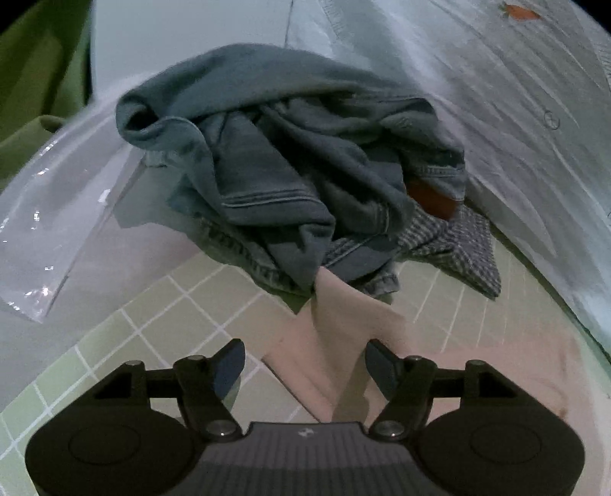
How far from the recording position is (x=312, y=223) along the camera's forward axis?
194 mm

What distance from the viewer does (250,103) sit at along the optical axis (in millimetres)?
199

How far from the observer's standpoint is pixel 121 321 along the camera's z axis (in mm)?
168

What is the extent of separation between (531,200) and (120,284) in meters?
0.535

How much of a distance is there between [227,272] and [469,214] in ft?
1.209

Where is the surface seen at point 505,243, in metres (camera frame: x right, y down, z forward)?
(0.341, -0.054, 0.398)

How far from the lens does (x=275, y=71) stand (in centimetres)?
20.0

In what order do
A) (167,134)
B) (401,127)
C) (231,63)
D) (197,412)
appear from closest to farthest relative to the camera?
(197,412) < (167,134) < (231,63) < (401,127)

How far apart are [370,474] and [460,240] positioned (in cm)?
31.4

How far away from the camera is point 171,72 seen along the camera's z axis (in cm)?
17.2

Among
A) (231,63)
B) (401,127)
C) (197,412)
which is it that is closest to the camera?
(197,412)

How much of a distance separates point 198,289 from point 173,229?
0.221 ft

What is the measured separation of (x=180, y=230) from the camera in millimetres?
229

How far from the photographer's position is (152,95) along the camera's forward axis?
0.167 metres

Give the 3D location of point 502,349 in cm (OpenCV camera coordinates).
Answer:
(21.9, 8.3, 25.4)

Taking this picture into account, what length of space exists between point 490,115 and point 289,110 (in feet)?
1.074

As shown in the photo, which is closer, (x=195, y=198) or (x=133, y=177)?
(x=195, y=198)

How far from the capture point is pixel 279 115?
0.663 ft

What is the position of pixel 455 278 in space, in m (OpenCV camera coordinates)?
(0.173, 0.004, 0.297)

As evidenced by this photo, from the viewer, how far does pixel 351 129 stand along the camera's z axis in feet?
0.723

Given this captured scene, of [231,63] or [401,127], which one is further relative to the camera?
[401,127]

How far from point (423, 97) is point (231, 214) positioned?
0.756 ft

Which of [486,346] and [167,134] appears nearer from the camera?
[167,134]
